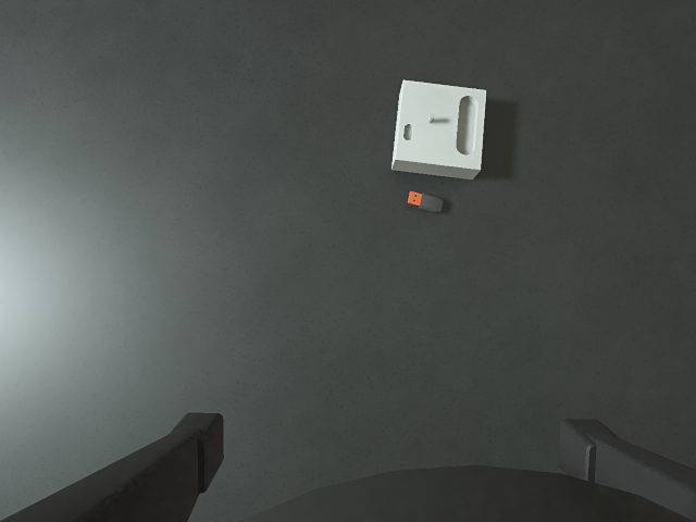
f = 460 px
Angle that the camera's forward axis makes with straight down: 10 deg
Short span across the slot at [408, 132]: 0.8 cm
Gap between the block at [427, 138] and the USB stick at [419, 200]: 2.1 cm
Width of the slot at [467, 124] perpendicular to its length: 1.8 cm
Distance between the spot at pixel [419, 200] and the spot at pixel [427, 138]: 5.8 cm
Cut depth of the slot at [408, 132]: 0.4 cm
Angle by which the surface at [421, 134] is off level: 0 deg
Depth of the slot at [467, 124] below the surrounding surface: 0.8 cm
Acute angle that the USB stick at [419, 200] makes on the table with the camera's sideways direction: 16 deg
